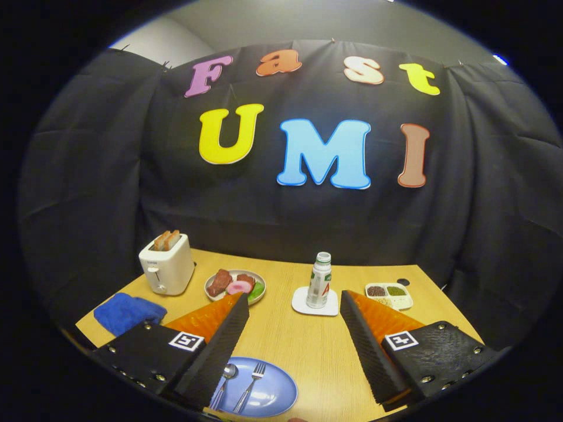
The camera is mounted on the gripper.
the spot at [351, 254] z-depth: 73.8 centimeters.
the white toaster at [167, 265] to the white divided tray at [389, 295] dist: 68.5 centimeters.
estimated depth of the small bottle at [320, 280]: 44.1 centimeters.
